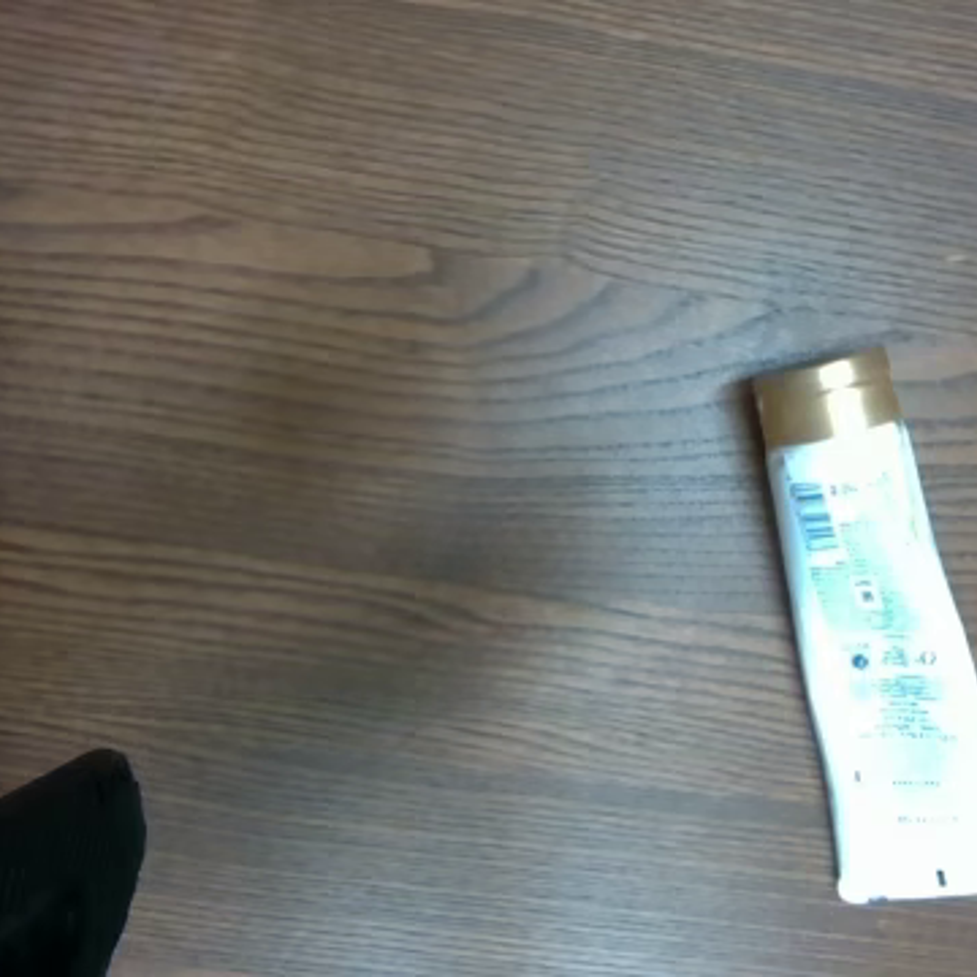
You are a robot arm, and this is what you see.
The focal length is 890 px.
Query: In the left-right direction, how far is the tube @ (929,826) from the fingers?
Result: Right 122 mm.
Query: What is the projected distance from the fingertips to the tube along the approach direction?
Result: About 162 mm.
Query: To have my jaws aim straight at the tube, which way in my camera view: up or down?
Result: Down.
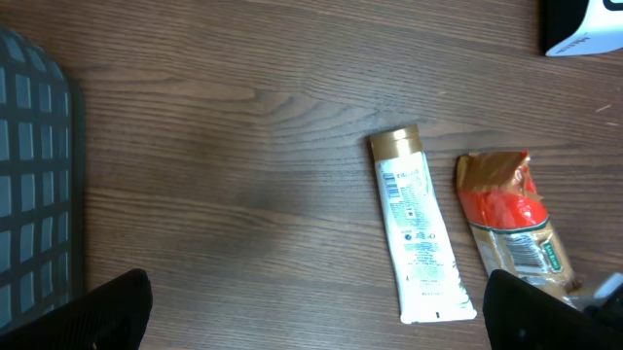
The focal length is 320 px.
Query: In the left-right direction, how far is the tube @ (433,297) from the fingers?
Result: Right 122 mm.
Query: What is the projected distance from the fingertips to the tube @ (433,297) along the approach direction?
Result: About 161 mm.
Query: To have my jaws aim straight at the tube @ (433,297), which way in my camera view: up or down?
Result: Down.
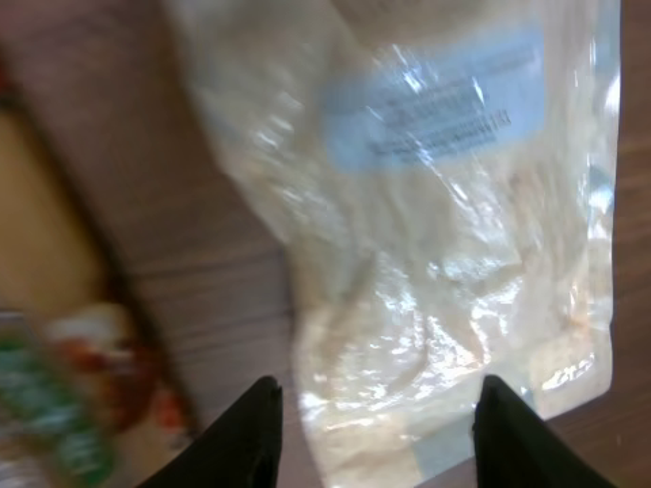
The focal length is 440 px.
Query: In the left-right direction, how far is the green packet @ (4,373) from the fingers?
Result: Left 105 mm.
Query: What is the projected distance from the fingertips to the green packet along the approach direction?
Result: About 26 mm.
